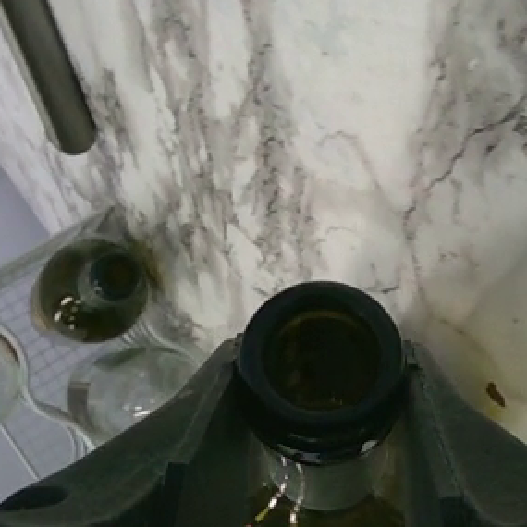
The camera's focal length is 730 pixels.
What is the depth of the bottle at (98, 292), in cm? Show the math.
Physical size: about 7.3 cm
Endpoints: (42, 273), (145, 308)
Apparent size = sqrt((145 - 42)^2 + (308 - 273)^2) = 109 px
Depth = focal length * physical size / apparent size = 730 * 7.3 / 109 = 48.9 cm
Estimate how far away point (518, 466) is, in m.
0.08
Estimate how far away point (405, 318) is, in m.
0.26
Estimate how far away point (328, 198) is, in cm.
25.5
